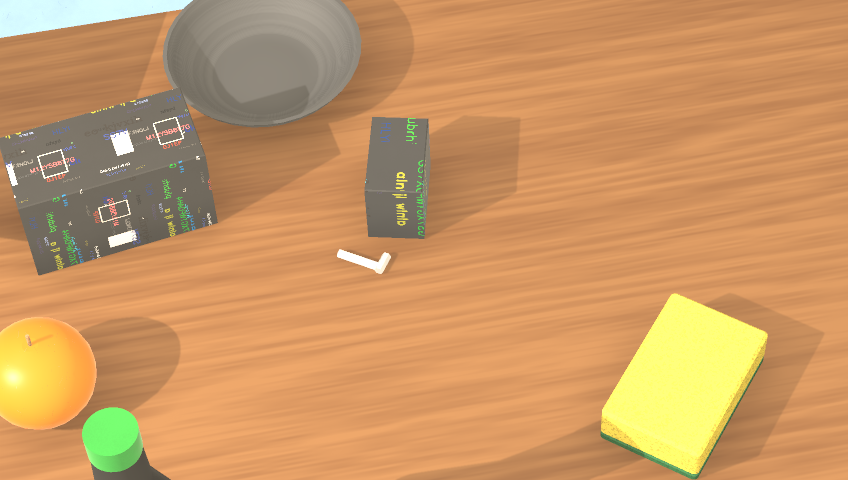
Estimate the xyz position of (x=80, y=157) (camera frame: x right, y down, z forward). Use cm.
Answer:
(-23.2, -5.6, 142.5)

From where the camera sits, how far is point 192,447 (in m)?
1.379

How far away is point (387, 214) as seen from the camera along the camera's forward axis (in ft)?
4.761

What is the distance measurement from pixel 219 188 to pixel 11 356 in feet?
0.741

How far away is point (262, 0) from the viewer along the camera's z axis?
1584 millimetres

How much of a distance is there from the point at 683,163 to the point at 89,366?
0.446m

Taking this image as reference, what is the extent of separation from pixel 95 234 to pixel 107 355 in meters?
0.086

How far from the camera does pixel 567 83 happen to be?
155.2cm

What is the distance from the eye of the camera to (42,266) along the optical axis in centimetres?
145.6

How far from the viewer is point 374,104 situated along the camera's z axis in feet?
5.071

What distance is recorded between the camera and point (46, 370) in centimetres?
134.2

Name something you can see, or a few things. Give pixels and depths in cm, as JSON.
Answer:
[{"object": "box", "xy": [397, 177], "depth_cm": 143.6}, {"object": "bowl", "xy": [261, 58], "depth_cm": 157.0}]

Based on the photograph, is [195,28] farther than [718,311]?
Yes

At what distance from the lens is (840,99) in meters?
1.535

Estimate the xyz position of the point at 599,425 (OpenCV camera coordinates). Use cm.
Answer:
(11.5, 12.1, 138.0)

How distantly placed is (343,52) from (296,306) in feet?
0.708

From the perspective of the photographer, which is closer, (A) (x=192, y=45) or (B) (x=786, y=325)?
(B) (x=786, y=325)

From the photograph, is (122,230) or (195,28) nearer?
(122,230)
